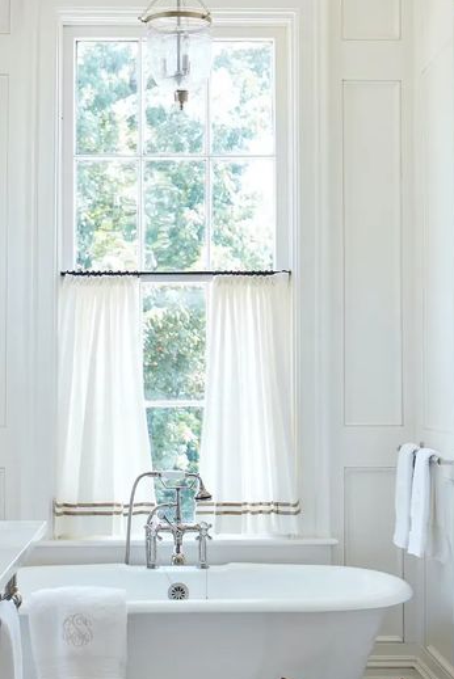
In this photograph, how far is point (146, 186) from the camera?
4.06 metres

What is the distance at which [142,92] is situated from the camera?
408 centimetres

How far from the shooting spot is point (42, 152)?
3.86 meters

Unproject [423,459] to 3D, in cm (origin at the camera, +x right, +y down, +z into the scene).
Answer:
(67, 41, 353)

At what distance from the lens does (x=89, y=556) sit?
3.80 metres

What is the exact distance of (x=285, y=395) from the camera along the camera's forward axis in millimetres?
3931

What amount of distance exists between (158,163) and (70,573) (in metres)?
1.63

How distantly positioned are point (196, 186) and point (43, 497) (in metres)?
1.36

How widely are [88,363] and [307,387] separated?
2.77ft

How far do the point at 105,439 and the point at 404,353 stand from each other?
1194mm

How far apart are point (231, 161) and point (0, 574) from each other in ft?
8.11

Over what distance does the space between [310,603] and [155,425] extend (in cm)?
115

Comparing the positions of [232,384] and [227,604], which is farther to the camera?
[232,384]

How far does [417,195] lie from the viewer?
395 cm

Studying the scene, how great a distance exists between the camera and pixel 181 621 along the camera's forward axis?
121 inches

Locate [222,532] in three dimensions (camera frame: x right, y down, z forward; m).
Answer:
(-0.02, 0.74, 3.88)

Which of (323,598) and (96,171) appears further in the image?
(96,171)

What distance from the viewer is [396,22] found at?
4.02 m

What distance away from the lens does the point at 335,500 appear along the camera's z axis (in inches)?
154

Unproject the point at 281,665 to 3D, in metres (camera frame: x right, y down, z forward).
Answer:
(0.17, 1.00, 3.13)
